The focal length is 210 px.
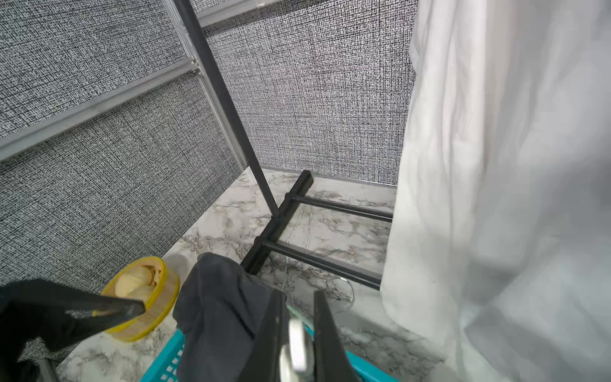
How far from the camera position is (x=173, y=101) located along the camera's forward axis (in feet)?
2.214

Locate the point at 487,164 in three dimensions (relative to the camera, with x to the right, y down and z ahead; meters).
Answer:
(0.199, -0.021, 0.223)

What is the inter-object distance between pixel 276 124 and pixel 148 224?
50.1cm

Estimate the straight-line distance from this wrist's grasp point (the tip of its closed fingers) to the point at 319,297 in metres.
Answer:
0.010

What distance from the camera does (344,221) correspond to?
576 mm

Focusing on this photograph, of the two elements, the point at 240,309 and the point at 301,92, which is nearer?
the point at 240,309

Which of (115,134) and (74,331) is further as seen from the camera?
(115,134)

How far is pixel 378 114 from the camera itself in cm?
54.0

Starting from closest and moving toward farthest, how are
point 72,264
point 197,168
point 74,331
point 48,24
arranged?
1. point 74,331
2. point 48,24
3. point 72,264
4. point 197,168

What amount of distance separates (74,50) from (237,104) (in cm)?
41.4

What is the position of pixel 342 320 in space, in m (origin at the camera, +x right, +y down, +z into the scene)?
(0.085, 0.239, 0.404)

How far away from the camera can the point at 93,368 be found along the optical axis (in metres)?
0.459

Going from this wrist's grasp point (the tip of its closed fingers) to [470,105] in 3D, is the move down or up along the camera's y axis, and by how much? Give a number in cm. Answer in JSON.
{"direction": "up", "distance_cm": 12.6}

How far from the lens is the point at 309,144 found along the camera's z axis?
28.21 inches

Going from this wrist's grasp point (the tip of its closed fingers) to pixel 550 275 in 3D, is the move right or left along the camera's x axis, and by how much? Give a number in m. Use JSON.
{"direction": "right", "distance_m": 0.179}

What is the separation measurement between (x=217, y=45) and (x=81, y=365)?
2.754ft

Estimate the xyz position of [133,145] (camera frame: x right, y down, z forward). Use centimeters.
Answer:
(-46.2, -10.4, 60.0)

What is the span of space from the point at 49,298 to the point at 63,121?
492 millimetres

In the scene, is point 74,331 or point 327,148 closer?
point 74,331

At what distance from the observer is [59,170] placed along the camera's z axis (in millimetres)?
487

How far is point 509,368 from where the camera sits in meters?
0.208

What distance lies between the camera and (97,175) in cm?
54.3

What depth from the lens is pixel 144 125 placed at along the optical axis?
0.617m

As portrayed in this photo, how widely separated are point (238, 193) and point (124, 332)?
455mm

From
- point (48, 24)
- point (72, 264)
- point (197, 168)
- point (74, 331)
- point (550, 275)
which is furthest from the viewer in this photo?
point (197, 168)

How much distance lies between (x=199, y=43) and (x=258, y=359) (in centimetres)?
40.0

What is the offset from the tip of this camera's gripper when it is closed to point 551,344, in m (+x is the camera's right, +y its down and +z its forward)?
(0.202, 0.068, 0.075)
